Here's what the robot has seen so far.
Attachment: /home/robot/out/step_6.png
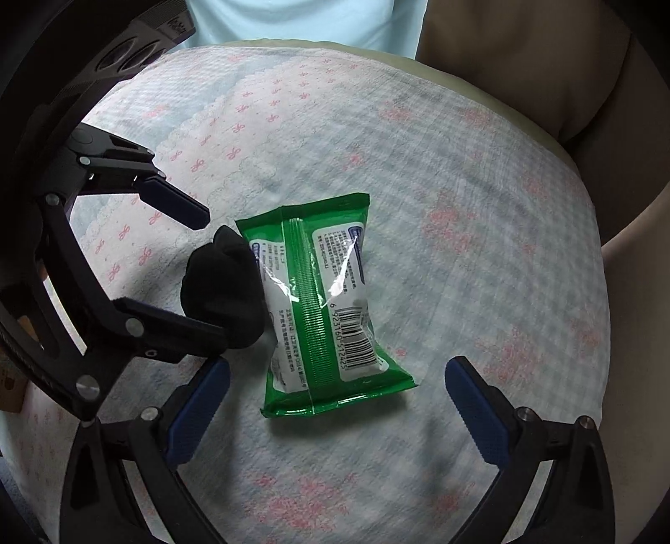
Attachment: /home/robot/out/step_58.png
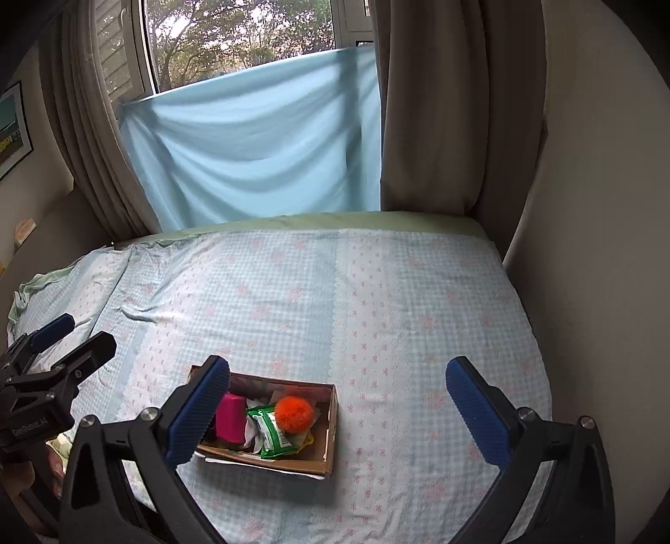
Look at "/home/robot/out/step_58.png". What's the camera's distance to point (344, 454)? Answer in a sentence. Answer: It's roughly 431 mm from the lens.
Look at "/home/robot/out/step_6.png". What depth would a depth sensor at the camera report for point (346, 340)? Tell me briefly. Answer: About 107 mm from the camera.
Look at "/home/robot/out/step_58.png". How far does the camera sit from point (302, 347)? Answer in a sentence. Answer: Its depth is about 605 mm.
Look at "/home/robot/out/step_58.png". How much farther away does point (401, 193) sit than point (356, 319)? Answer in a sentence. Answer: Point (401, 193) is farther by 249 mm.
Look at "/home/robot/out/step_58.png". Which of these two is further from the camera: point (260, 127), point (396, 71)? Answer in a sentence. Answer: My answer is point (260, 127).
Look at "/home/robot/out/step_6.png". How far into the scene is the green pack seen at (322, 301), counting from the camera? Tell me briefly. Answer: Approximately 108 mm.
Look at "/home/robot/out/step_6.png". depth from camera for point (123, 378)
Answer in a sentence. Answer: I'd estimate 128 mm.
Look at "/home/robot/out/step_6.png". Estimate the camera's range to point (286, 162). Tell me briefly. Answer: About 197 mm from the camera.
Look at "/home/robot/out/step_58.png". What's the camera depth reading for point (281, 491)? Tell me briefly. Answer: Roughly 379 mm.
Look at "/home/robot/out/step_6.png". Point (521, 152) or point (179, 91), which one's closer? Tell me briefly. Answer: point (521, 152)
